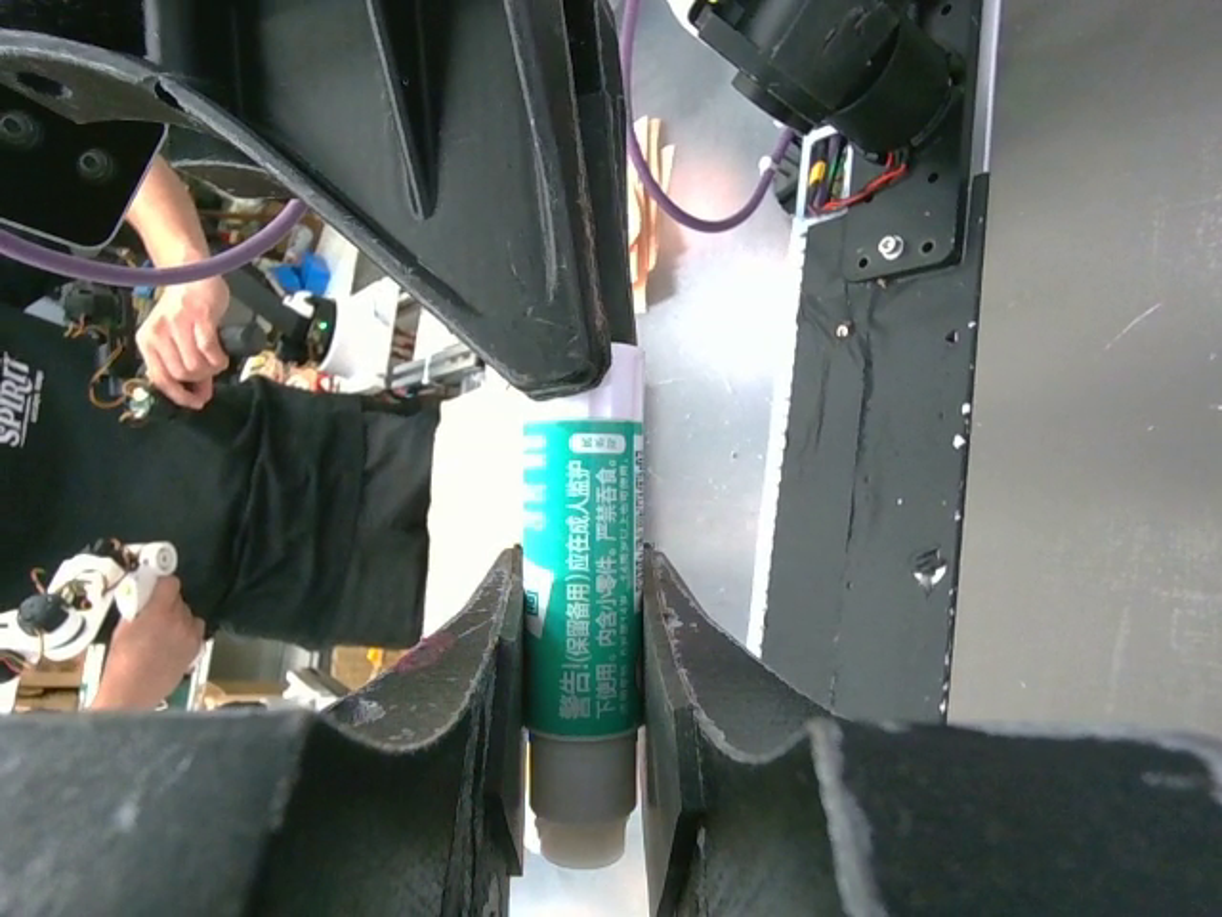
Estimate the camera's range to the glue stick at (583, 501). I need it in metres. 0.115
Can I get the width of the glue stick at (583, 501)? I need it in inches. 0.7
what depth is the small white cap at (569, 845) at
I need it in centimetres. 11.3
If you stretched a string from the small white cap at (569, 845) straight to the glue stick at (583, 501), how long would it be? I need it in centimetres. 5.2
